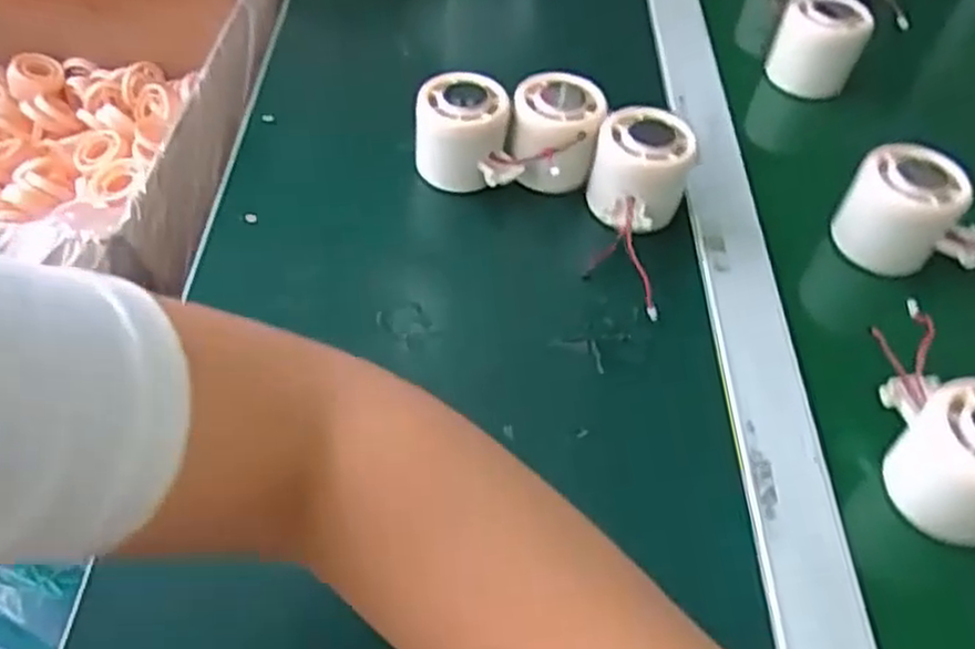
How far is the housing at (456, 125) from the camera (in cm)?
52.1
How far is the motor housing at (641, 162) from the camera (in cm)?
49.4
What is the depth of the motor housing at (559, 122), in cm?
52.4
